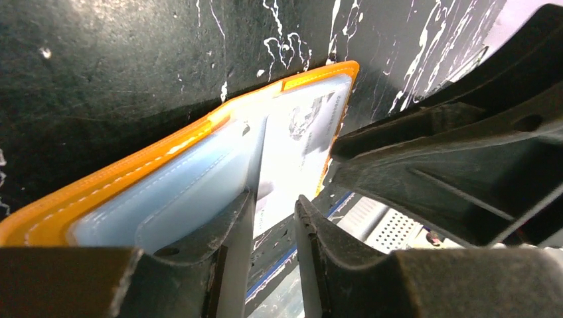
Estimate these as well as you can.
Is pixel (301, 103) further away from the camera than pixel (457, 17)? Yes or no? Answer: no
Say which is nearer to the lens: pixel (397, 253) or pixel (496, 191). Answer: pixel (397, 253)
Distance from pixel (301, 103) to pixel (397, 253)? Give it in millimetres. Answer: approx. 102 millimetres
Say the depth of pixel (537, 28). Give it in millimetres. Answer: approx. 130 millimetres
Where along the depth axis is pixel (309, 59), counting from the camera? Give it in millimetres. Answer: approx. 131 millimetres
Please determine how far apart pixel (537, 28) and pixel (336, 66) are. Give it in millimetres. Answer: approx. 91 millimetres
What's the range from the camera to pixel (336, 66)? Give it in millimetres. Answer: approx. 147 millimetres
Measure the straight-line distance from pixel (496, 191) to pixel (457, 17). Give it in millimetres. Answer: approx. 244 millimetres
